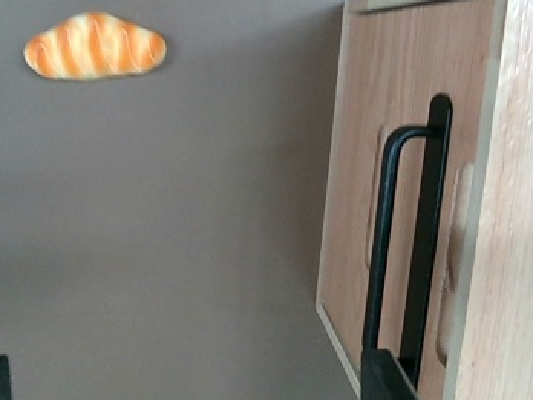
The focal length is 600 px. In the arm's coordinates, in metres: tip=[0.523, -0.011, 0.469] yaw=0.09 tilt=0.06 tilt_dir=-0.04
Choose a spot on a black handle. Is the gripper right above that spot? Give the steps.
Black handle: at (428, 233)
Going straight down, the gripper lands at: (185, 117)
Gap right in the image: about 0.154 m
Gap up in the image: about -0.044 m
Image right, in the arm's axes = (cos(yaw), sin(yaw)) = (cos(0.09), sin(0.09)) = (0.996, 0.090)
Image up, in the arm's axes = (-sin(yaw), cos(yaw)) = (-0.090, 0.996)
Move = gap right * image right + gap up * image up = 0.154 * (0.996, 0.090) + (-0.044) * (-0.090, 0.996) = (0.157, -0.030) m
Target = tip + move = (0.523, -0.011) + (0.157, -0.030) = (0.680, -0.041) m
Length of the move = sqrt(0.157^2 + (-0.030)^2) = 0.160 m
Lined up (within 0.02 m)? 0.160 >= 0.02, so no
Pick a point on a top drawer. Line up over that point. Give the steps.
Top drawer: at (392, 167)
Going straight down, the gripper lands at: (185, 117)
Gap right in the image: about 0.129 m
Gap up in the image: about -0.001 m
Image right, in the arm's axes = (cos(yaw), sin(yaw)) = (cos(0.09), sin(0.09)) = (0.996, 0.090)
Image up, in the arm's axes = (-sin(yaw), cos(yaw)) = (-0.090, 0.996)
Move = gap right * image right + gap up * image up = 0.129 * (0.996, 0.090) + (-0.001) * (-0.090, 0.996) = (0.129, 0.011) m
Target = tip + move = (0.523, -0.011) + (0.129, 0.011) = (0.652, 0.000) m
Length of the move = sqrt(0.129^2 + 0.011^2) = 0.129 m
Already lined up (within 0.02 m)? 0.129 >= 0.02, so no
